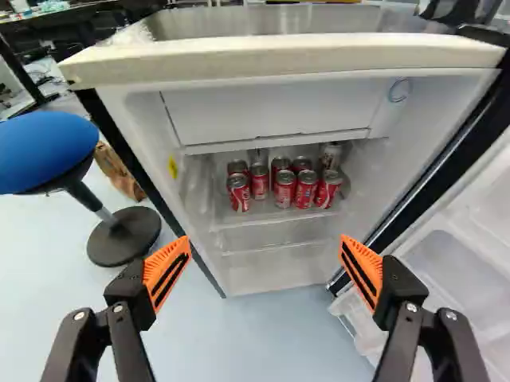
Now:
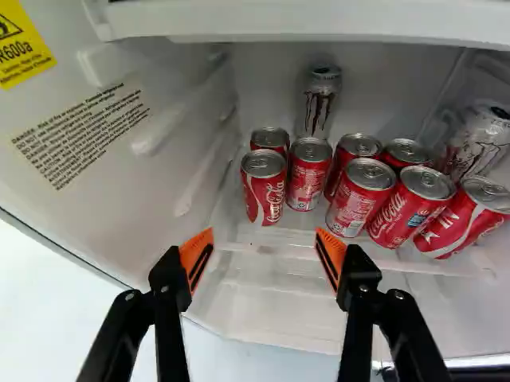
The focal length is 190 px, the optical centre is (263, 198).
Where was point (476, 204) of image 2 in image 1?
[326, 182]
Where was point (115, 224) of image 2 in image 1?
[192, 216]
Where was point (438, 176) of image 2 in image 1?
[312, 173]
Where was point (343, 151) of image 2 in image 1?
[274, 167]
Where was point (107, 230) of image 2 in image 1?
[191, 219]
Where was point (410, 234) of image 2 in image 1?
[309, 200]
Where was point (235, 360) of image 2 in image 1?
[240, 308]
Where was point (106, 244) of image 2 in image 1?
[191, 224]
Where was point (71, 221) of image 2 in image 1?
[186, 215]
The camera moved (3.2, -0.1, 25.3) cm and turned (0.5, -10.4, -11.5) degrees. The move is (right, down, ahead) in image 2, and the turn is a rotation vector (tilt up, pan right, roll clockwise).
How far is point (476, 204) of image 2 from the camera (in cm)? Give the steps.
Match in image 1: (326, 182)
Lens distortion: too large to triangulate
Depth ≈ 18.4 cm
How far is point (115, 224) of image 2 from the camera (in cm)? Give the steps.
Match in image 1: (192, 216)
Lens distortion: small
Corrected for the turn = (192, 216) rotated by (-0.5, 10.4, 11.5) degrees = (227, 206)
Disparity in x = 227 − 115 = 112 px
Pixels from centre = 227 − 263 = -36 px
Depth = (focal length × move right − pixels from centre × move ahead) / disparity = (190 × 3.2 − (-36) × 25.3) / 112 = (608 − (-910.8)) / 112 = 1518.8 / 112 = 13.6 cm
